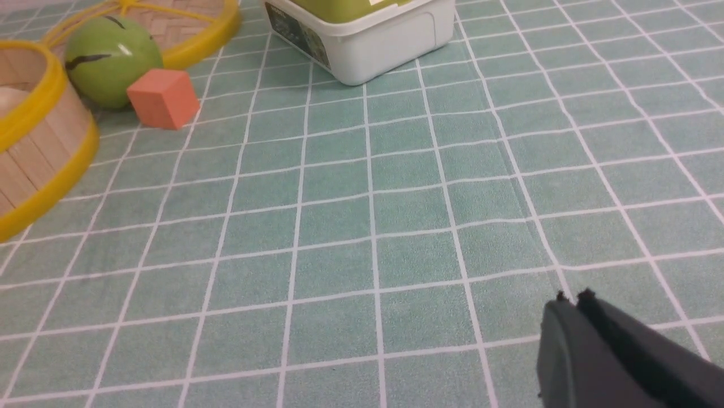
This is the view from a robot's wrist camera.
| the steamer at 40,153 z-depth | 36 cm |
| the surface at 548,31 distance from viewpoint | 47 cm |
| the surface at 692,288 ↔ the steamer at 40,153 distance | 42 cm |
| the surface at 427,335 distance from lens | 25 cm |
